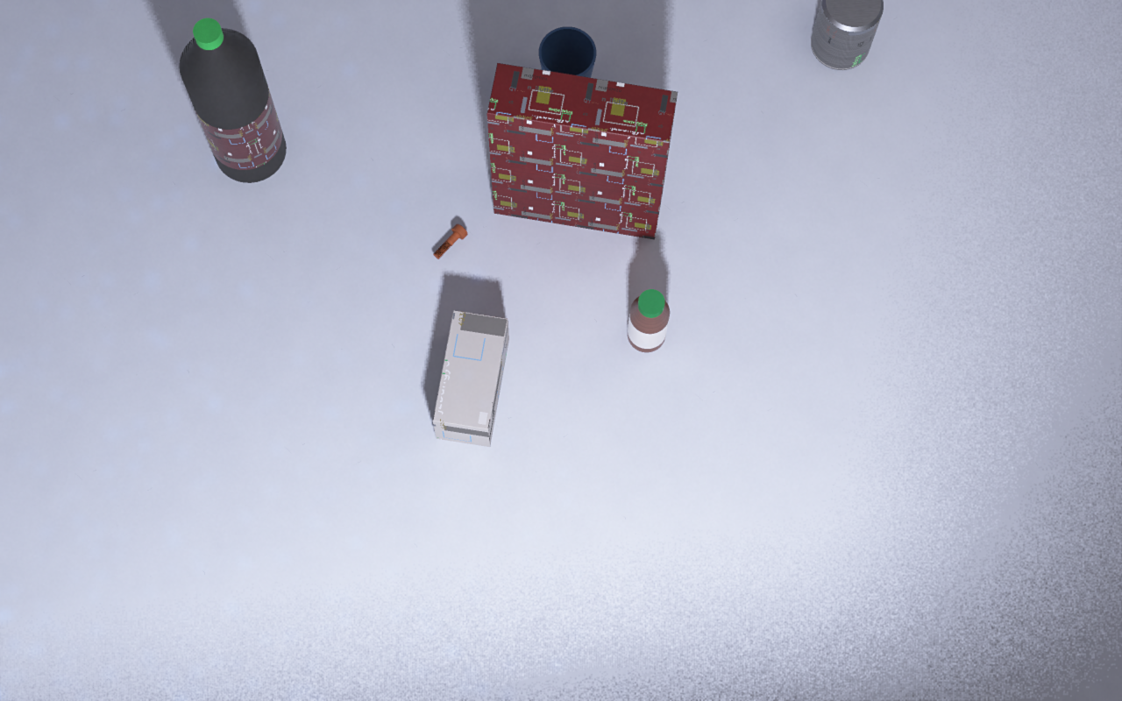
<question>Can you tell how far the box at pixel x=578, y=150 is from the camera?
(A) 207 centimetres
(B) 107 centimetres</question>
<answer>A</answer>
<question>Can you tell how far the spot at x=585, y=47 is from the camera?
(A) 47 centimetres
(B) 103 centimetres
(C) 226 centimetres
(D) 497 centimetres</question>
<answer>C</answer>
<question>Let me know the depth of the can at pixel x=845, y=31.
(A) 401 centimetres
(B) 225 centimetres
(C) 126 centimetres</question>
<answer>B</answer>
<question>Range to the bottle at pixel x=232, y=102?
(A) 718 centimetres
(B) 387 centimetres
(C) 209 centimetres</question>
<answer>C</answer>
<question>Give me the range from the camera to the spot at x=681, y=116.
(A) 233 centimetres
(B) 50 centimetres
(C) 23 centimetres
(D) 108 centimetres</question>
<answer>A</answer>
